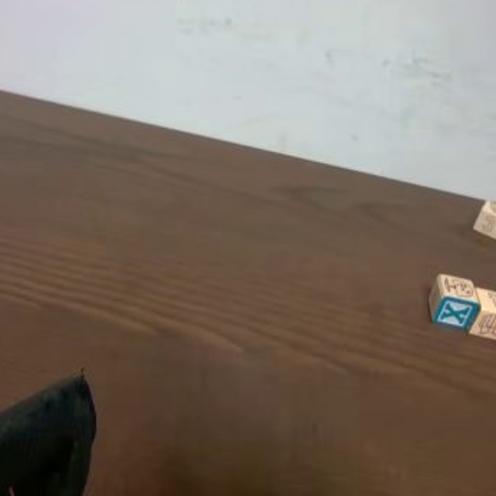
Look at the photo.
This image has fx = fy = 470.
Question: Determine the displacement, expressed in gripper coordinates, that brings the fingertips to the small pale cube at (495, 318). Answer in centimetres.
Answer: 14.3 cm to the right; 14.9 cm down; 23.6 cm forward

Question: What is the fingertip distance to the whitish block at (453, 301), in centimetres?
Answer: 30.0 cm

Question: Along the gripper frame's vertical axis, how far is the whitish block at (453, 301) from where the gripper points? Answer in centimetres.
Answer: 13.7 cm down

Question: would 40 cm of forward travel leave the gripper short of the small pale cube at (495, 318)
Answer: no

